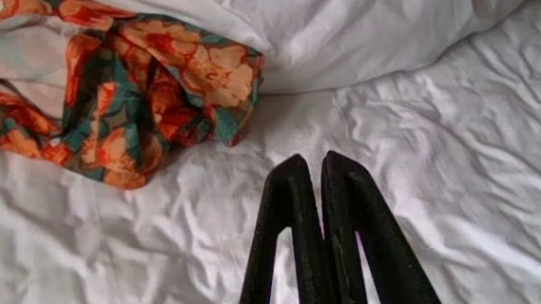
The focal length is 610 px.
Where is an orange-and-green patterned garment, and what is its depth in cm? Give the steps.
Position in the image: (93, 84)
Edges: (56, 163), (108, 7)
Size in the image = √((108 - 56)² + (163 - 7)²) = 164 px
Physical size ≈ 20.4 cm
Depth = focal length · physical size / size in the image = 610 · 20.4 / 164 = 75.9 cm
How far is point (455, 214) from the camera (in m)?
0.710
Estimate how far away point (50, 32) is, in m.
0.749
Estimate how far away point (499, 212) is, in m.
0.713
